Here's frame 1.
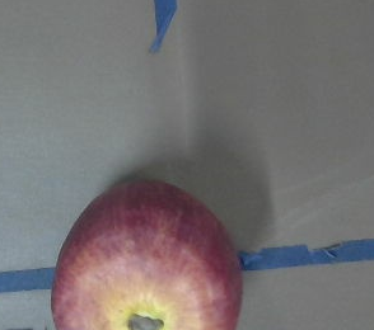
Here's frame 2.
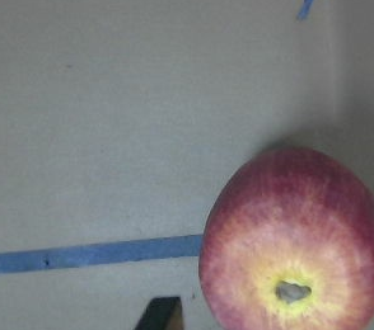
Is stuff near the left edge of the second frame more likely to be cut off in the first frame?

yes

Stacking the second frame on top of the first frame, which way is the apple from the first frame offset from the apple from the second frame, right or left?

left

